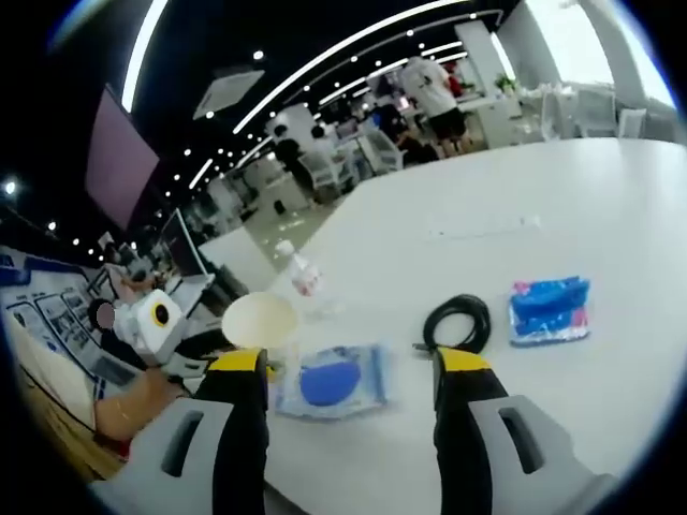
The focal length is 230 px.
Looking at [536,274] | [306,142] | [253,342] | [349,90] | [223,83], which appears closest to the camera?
[253,342]

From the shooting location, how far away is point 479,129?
2253mm

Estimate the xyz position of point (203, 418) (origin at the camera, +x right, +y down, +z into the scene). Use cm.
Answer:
(-4.8, 5.5, 4.9)

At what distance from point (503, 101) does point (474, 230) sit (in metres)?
2.75

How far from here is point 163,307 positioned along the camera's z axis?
0.18 m

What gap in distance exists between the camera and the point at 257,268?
2.05 meters

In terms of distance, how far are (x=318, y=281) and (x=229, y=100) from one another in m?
3.60

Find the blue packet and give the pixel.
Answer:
[550,309]

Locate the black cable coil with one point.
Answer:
(458, 322)

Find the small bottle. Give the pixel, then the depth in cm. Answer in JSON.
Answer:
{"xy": [300, 270], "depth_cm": 41.4}

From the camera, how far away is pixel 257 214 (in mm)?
4699

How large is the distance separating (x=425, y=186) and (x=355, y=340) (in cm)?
61.2

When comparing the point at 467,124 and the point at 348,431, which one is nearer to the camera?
the point at 348,431

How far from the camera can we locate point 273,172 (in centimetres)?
442.1

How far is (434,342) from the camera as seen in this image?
0.29 metres

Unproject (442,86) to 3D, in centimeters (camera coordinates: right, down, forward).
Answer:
(100.8, -177.8, 179.4)

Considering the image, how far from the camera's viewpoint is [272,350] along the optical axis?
6.25 inches

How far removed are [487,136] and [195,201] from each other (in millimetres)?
5421

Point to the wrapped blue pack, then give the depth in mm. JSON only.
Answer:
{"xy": [327, 383], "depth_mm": 312}

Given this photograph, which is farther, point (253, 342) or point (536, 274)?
point (536, 274)

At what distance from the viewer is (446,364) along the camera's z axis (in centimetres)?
8.4
